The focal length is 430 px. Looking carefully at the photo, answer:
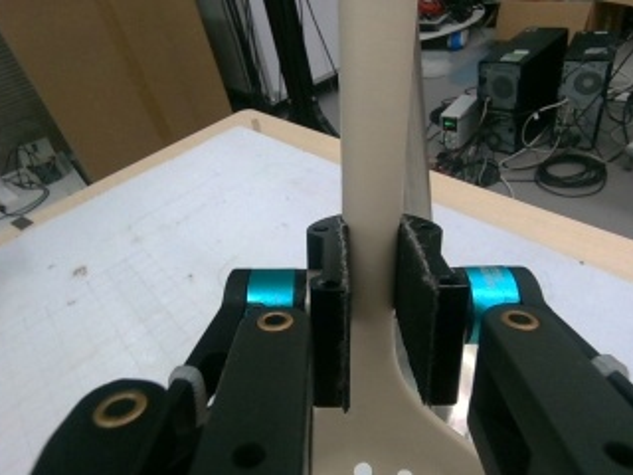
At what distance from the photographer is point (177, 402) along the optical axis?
59 mm

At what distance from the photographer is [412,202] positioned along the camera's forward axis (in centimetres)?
21.4

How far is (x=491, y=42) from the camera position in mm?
2585

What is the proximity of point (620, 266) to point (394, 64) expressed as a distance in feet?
1.254

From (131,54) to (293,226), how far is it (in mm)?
1713

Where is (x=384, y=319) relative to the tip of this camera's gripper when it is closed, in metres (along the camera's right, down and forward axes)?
(0.007, 0.014, 0.003)

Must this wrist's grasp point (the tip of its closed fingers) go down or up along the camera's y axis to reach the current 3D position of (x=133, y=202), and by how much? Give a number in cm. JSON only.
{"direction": "up", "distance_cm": 5.8}

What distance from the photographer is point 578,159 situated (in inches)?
58.39

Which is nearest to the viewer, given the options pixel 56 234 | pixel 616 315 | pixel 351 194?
pixel 351 194

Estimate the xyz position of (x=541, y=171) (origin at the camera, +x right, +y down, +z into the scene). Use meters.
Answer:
(0.789, -0.233, 1.486)

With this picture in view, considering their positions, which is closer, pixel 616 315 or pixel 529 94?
pixel 616 315

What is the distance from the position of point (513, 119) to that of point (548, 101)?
0.551 ft

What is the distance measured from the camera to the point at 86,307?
1.516ft

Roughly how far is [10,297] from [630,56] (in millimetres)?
2376

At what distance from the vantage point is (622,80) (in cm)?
179.9

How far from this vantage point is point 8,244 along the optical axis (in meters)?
0.607

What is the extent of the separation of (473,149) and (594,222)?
573mm

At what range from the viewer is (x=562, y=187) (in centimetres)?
141.1

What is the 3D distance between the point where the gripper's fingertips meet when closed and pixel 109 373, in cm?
35.3

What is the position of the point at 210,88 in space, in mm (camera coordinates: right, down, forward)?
(-505, -715, 2064)

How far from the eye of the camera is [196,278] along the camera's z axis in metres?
0.460

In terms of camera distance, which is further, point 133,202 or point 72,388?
point 133,202

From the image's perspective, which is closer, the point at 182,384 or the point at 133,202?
the point at 182,384

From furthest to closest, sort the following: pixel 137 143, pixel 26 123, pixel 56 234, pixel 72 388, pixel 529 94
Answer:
1. pixel 26 123
2. pixel 137 143
3. pixel 529 94
4. pixel 56 234
5. pixel 72 388

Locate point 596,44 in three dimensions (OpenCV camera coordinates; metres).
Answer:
(0.948, -0.653, 1.423)

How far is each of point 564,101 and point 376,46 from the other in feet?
5.480

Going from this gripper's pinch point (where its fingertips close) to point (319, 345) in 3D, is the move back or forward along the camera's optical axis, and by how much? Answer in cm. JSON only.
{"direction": "back", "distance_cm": 3.2}
